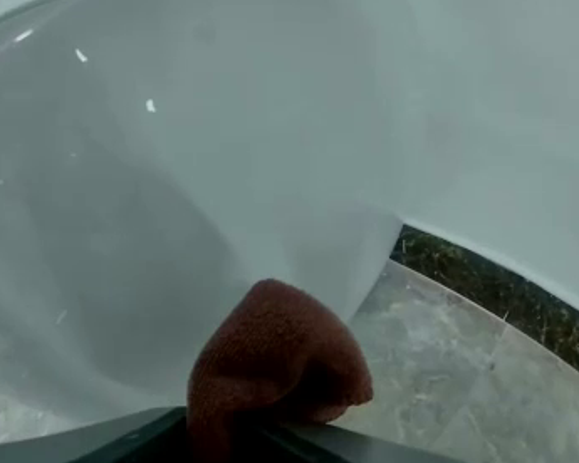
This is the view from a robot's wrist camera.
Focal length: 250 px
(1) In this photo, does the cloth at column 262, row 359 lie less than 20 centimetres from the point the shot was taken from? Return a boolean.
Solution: True
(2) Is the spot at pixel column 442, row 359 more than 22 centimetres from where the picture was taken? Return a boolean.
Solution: True
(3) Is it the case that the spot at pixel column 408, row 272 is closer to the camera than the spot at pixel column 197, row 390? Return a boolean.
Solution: False
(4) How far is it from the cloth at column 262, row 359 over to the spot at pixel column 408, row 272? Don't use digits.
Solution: Fifty-five centimetres.
